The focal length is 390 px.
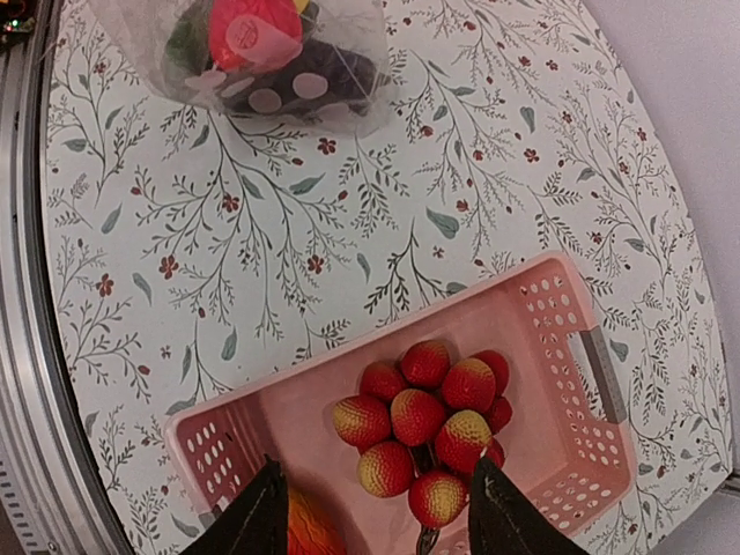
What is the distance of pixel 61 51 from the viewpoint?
305 millimetres

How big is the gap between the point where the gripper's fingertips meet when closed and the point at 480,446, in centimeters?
14.8

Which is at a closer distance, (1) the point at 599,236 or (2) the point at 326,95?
(2) the point at 326,95

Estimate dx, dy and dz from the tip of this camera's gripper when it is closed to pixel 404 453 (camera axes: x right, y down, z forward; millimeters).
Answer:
(19, 62, 139)

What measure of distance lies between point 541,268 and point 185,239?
11.11 inches

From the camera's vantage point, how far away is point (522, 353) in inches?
12.77

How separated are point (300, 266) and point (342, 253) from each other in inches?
1.41

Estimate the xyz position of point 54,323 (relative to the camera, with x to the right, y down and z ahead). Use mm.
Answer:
(-288, 44, 276)

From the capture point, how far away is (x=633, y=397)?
338 millimetres

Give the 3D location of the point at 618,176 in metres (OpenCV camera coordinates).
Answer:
(0.278, -0.111, 0.376)

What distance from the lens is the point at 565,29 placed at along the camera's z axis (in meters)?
0.406

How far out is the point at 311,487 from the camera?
28.0 cm

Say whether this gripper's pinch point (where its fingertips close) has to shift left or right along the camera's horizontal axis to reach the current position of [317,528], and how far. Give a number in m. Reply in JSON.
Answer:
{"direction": "left", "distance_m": 0.040}

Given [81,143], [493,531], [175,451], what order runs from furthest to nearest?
[81,143], [175,451], [493,531]

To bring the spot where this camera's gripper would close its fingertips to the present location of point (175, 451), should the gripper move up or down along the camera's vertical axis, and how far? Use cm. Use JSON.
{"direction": "down", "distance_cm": 5.3}

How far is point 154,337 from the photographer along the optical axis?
0.931ft

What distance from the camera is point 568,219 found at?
35.5cm

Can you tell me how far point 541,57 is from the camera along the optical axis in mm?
388

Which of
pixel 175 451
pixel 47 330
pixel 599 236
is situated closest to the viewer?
pixel 175 451

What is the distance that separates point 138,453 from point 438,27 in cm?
51.1

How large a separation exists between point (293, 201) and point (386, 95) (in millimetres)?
136

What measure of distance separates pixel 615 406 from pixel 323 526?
0.233m

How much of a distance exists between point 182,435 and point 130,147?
25.9cm

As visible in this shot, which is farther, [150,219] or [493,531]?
[150,219]

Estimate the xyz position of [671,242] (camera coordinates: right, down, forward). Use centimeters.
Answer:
(35.9, -3.9, 37.7)

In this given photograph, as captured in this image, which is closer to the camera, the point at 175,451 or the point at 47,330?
the point at 175,451

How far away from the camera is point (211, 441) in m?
0.240
